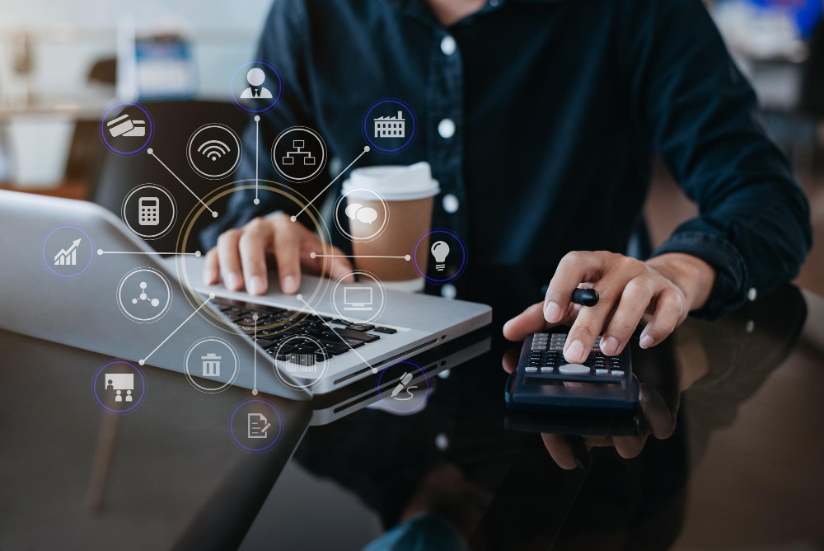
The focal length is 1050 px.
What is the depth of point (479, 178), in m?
1.355
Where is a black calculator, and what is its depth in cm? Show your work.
Location: (571, 379)
Opposite edges: (512, 374), (637, 387)
Span in the image = √((637 - 512)² + (387 - 374)²) = 126 px
Real span ≈ 9.9 cm
Distance = focal length × real span / span in the image = 1050 × 9.9 / 126 = 82.5 cm
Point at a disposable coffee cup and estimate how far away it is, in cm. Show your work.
Location: (390, 219)
Opposite edges: (389, 167), (392, 287)
Span in the image = √((392 - 389)² + (287 - 167)²) = 120 px
Real span ≈ 11.9 cm
Distance = focal length × real span / span in the image = 1050 × 11.9 / 120 = 104.1 cm
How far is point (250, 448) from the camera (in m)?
0.758
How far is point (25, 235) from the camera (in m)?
0.822
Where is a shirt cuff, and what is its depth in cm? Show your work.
Location: (722, 266)
Opposite edges: (687, 232), (739, 305)
Span in the image = √((739 - 687)² + (305 - 232)²) = 90 px
Real span ≈ 9.0 cm
Distance = focal length × real span / span in the image = 1050 × 9.0 / 90 = 105.0 cm
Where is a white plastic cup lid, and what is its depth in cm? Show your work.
Location: (392, 182)
Opposite edges: (344, 184), (437, 181)
Span in the image = √((437 - 344)² + (184 - 181)²) = 93 px
Real span ≈ 9.1 cm
Distance = focal length × real span / span in the image = 1050 × 9.1 / 93 = 102.7 cm
